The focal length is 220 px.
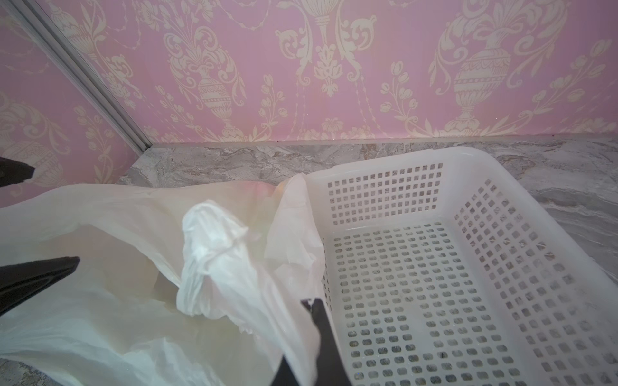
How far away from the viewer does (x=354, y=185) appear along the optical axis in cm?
31.6

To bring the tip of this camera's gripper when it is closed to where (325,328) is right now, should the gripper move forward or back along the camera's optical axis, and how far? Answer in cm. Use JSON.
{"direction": "back", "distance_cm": 2.0}

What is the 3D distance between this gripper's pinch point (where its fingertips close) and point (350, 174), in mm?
231

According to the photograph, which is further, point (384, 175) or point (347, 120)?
point (347, 120)

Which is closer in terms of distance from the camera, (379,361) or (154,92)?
(379,361)

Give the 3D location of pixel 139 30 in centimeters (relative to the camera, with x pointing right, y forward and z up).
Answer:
(-35.5, 44.8, 30.7)

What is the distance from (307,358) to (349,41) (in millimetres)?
444

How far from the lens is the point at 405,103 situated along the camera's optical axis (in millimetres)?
452

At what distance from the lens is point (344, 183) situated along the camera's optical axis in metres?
0.315

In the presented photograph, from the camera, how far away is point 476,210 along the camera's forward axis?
289 millimetres

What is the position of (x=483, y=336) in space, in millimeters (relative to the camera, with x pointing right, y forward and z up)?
(197, 247, -159)

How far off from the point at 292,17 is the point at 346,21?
0.312 feet

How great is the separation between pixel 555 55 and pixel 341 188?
1.337 ft

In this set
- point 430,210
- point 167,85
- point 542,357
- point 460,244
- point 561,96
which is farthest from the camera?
point 167,85

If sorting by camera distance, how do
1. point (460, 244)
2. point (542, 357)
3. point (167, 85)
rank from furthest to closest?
point (167, 85), point (460, 244), point (542, 357)

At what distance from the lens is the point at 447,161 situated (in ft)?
0.979

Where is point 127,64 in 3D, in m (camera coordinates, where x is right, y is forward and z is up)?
(-0.433, 0.511, 0.274)

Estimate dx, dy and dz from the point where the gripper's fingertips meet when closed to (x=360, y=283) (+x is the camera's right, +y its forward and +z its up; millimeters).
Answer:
(70, 208, -74)

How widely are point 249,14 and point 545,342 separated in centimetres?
57.9

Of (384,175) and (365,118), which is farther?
(365,118)

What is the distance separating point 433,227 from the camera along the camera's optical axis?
33.8cm

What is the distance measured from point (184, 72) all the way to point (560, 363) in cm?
72.2

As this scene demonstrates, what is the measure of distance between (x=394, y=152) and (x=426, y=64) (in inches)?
6.25

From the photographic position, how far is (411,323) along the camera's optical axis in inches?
10.37

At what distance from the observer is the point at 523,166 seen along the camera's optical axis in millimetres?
387

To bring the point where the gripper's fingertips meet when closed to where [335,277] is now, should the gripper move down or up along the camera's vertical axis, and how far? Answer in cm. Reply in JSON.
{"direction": "down", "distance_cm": 7.1}

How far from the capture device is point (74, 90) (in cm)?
53.4
